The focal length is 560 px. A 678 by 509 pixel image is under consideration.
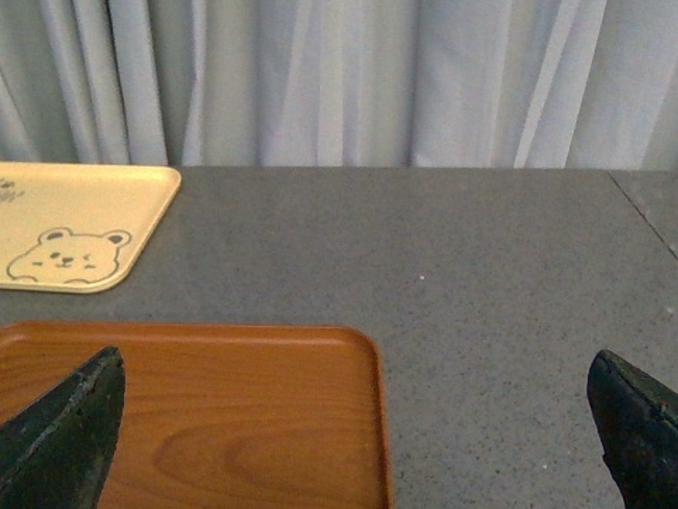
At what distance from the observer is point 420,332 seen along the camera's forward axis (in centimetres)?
45.0

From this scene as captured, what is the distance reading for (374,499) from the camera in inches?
13.04

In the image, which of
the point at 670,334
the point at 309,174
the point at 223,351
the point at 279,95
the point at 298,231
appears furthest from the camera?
the point at 309,174

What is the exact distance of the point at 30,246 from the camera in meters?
0.54

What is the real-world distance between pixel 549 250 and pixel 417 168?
200 mm

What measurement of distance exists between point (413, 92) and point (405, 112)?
29 millimetres

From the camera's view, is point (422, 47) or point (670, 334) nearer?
point (670, 334)

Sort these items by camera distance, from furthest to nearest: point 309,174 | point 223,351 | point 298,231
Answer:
point 309,174 > point 298,231 > point 223,351

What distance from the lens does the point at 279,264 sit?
20.51 inches

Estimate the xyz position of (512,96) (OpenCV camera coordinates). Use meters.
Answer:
(0.189, -0.173, 0.617)

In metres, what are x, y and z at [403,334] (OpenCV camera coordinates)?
(0.051, 0.063, 0.448)

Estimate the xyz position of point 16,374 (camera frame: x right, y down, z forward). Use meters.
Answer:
(-0.238, 0.089, 0.402)

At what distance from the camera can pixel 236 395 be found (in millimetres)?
391

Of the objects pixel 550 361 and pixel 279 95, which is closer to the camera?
pixel 550 361

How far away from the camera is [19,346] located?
1.396ft

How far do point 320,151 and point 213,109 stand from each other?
0.447 ft

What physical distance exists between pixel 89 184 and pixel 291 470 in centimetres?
45.4

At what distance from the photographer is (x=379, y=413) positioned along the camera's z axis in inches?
14.98

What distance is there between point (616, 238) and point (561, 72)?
0.600 feet

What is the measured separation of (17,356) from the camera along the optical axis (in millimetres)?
417

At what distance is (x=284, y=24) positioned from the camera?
571 mm

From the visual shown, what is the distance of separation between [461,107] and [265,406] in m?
0.40
